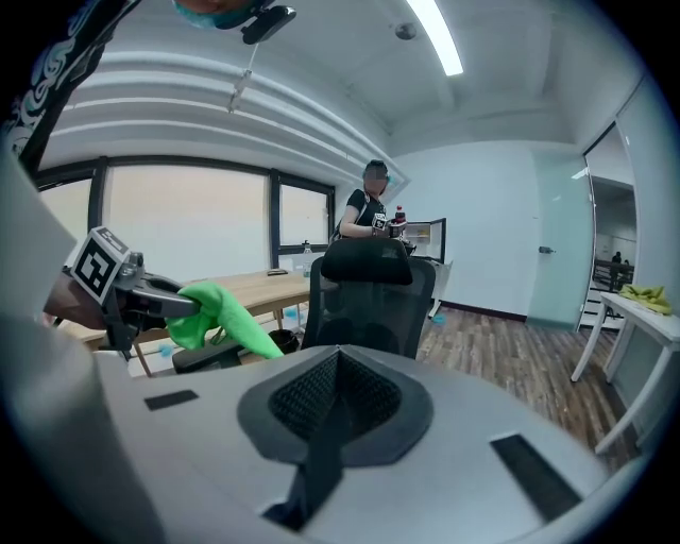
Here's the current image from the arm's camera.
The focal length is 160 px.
farther from viewpoint the point at x=296, y=222 vs the point at x=393, y=124: the point at x=393, y=124
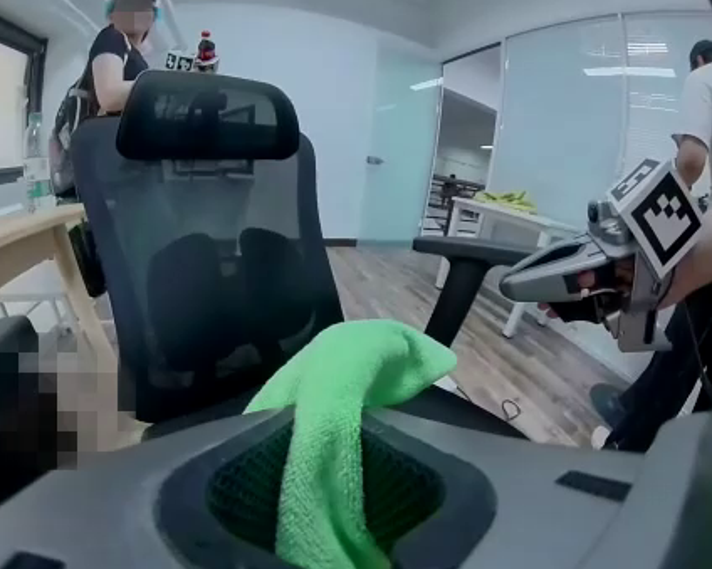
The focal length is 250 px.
farther from viewpoint the point at x=469, y=163 vs the point at x=516, y=121: the point at x=469, y=163
